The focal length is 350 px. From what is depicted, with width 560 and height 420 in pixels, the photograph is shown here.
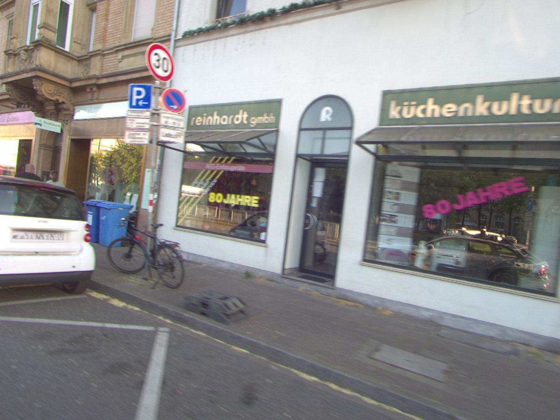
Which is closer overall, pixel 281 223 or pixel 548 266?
pixel 548 266

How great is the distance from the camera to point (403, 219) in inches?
233

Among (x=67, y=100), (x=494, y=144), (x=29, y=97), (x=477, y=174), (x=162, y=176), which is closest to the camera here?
(x=494, y=144)

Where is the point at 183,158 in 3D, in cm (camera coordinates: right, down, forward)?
(-233, -119, 845)

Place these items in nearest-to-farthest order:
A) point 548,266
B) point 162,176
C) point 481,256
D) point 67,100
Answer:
point 548,266 < point 162,176 < point 481,256 < point 67,100

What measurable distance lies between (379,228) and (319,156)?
1719 millimetres

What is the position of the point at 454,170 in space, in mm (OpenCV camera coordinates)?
(3916, -849, 7642)

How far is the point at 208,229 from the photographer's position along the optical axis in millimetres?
8178

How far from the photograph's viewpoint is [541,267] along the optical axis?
16.8 feet

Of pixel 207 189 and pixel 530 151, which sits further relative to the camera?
pixel 207 189

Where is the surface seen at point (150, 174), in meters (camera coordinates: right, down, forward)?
(-3.31, -0.87, 8.98)

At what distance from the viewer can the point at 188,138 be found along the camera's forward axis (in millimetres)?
7056

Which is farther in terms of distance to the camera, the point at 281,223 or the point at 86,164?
the point at 86,164

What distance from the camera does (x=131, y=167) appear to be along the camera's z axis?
43.3 feet

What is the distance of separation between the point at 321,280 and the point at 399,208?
1.98m

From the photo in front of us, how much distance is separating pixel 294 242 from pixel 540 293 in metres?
4.06

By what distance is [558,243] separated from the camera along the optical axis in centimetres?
496

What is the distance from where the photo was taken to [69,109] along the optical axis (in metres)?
11.3

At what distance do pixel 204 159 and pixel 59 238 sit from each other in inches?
183

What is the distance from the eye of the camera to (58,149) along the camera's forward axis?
40.8ft

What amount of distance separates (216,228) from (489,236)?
7.67 m

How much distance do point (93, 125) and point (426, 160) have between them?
374 inches

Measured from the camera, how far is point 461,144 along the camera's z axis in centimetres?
432
